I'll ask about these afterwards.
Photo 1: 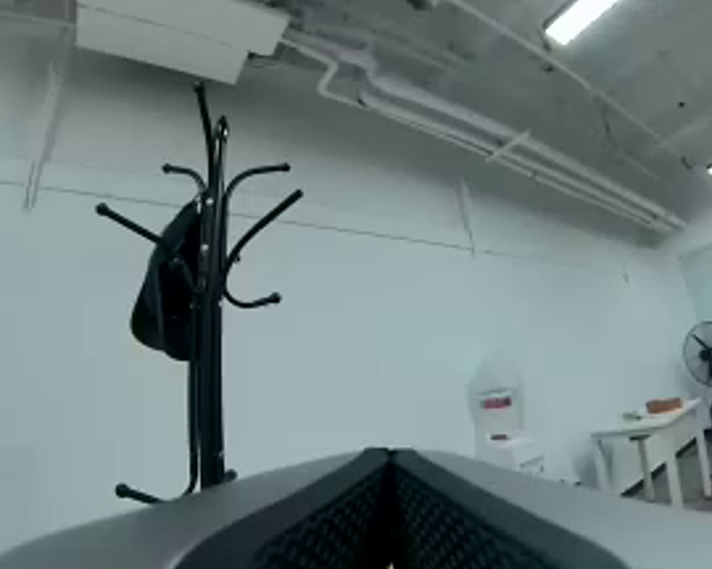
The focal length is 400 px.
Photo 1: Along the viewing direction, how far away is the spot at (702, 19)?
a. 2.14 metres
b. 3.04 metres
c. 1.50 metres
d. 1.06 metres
a
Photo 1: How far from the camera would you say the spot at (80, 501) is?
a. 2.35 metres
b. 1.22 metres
b
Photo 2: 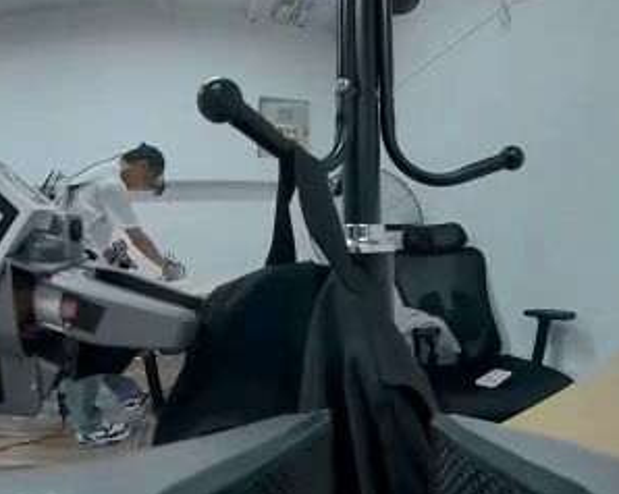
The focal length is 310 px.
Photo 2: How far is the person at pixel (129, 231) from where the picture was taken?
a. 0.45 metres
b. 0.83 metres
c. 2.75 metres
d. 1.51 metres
d
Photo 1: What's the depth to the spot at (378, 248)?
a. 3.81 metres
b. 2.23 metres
b
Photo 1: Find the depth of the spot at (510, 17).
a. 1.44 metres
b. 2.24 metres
b
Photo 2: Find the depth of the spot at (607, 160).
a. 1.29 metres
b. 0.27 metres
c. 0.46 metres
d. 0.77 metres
d
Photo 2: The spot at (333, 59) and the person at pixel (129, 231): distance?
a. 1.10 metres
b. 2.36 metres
b
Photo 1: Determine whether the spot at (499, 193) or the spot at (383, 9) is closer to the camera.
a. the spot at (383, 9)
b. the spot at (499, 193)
a
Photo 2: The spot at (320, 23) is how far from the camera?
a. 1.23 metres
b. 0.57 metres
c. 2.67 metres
c
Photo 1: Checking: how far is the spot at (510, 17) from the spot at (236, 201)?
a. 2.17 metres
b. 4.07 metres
a
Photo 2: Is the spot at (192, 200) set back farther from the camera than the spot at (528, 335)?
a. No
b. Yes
b
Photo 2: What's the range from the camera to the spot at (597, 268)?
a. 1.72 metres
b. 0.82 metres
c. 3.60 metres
b
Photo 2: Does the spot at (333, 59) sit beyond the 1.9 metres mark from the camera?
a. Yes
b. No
a
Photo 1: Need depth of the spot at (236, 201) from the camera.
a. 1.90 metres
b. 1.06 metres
a
